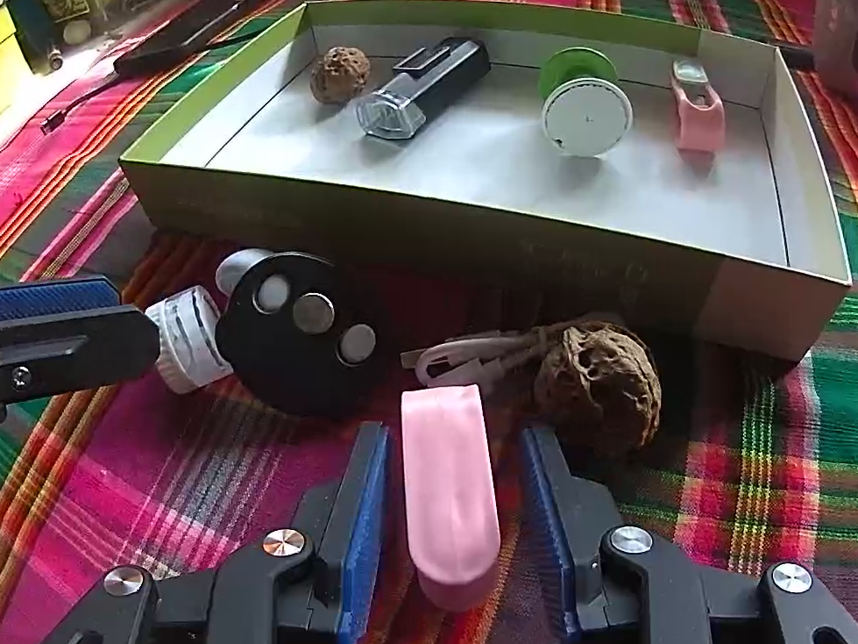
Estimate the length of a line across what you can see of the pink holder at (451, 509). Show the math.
Real size ≈ 1.7 cm
Edge pixels: (405, 504), (493, 493)
Size in pixels = √((493 − 405)² + (504 − 493)²) = 89 px
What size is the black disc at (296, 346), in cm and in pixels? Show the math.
Real size ≈ 3.9 cm
Edge pixels: (258, 398), (348, 278)
Size in pixels = √((348 − 258)² + (398 − 278)²) = 150 px
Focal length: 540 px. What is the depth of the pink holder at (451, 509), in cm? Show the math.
Distance = focal length × real size ÷ size in pixels = 540 × 1.7 ÷ 89 = 10.3 cm
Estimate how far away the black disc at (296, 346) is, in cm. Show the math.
Distance = focal length × real size ÷ size in pixels = 540 × 3.9 ÷ 150 = 14.0 cm
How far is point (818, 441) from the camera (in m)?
0.119
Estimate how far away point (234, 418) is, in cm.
14.2
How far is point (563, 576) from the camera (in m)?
0.072
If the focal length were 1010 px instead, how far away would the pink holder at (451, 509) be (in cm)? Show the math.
Distance = focal length × real size ÷ size in pixels = 1010 × 1.7 ÷ 89 = 19.3 cm
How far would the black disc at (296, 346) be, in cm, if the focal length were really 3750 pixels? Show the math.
Distance = focal length × real size ÷ size in pixels = 3750 × 3.9 ÷ 150 = 97.5 cm
